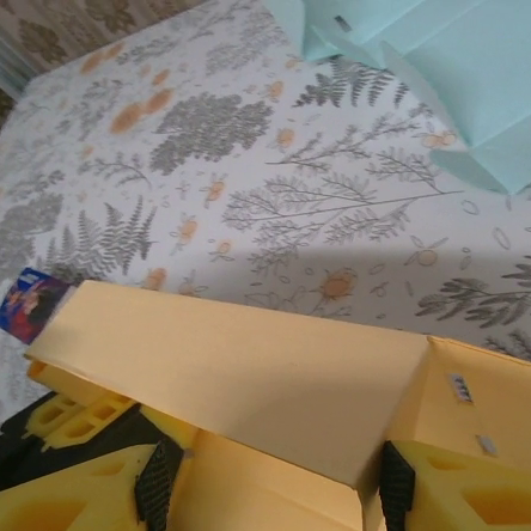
**Question:** How far from the camera would you say the paper box seen at [295, 397] is? No need to be exact.
**Answer:** In this image, the depth of the paper box seen at [295, 397] is roughly 11 centimetres.

